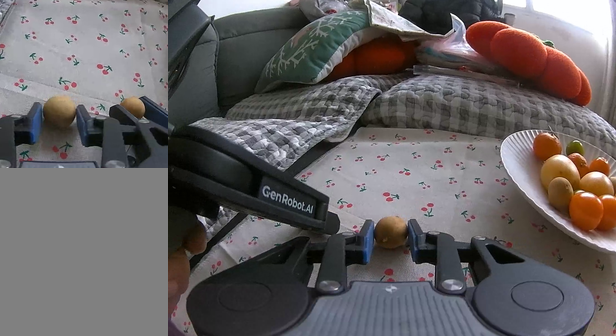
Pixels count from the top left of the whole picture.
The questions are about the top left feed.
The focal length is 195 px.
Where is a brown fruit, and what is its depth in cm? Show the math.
Location: (59, 111)
Endpoints: (59, 95), (59, 128)
Size in the image = 128 - 95 = 33 px
Physical size ≈ 2.6 cm
Distance from the camera = focal length * physical size / size in the image = 195 * 2.6 / 33 = 15.4 cm
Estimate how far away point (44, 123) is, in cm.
16.2
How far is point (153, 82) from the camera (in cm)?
20.9
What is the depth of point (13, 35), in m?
0.210
